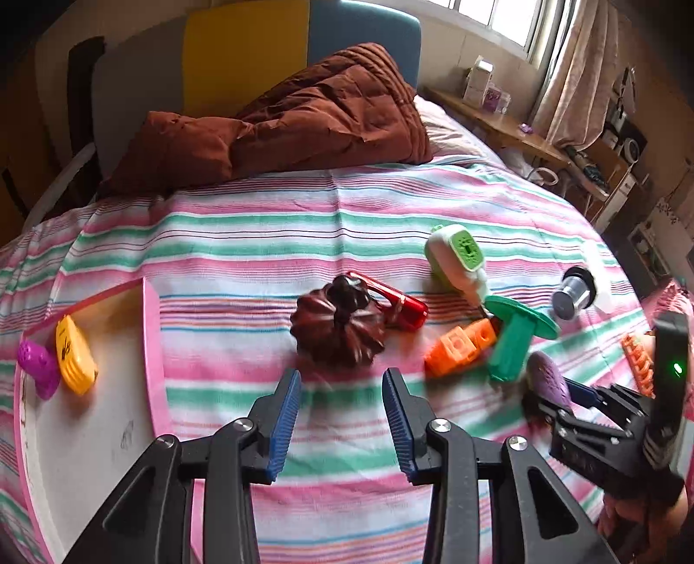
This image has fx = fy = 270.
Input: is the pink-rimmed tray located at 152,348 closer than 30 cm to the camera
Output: Yes.
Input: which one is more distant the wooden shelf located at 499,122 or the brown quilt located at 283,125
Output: The wooden shelf.
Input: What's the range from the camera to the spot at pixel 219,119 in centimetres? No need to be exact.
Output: 25 cm.
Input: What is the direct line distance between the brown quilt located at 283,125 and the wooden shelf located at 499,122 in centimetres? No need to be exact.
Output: 93 cm.
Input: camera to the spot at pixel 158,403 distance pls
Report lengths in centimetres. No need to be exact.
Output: 13 cm.
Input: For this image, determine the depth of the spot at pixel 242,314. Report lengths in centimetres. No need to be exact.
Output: 20 cm.
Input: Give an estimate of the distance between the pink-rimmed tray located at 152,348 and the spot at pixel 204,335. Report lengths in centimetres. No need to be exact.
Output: 4 cm.
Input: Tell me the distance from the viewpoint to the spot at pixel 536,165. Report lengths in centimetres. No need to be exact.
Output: 75 cm.
